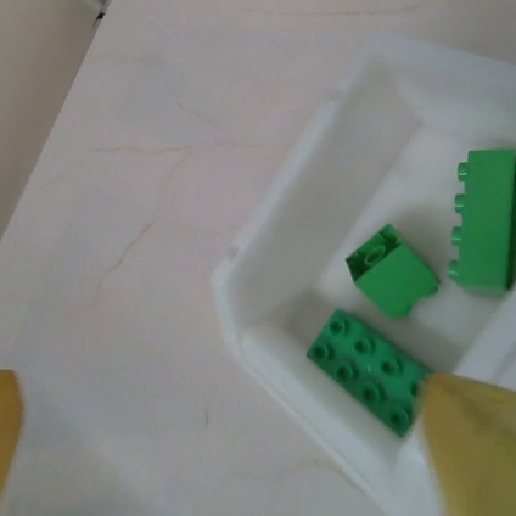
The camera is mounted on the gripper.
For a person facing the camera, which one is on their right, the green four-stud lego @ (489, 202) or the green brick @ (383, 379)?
The green brick

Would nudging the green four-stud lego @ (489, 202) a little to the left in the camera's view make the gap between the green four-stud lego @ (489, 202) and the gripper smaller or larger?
Smaller

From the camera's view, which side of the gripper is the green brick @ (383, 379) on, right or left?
Right

